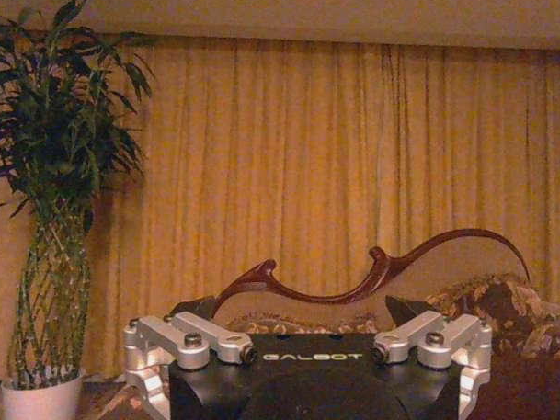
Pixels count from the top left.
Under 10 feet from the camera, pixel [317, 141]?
yes
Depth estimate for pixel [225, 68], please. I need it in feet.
8.1
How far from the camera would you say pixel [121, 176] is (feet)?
7.8
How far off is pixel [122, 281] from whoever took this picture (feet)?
7.7
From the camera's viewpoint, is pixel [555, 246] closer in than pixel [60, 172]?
no
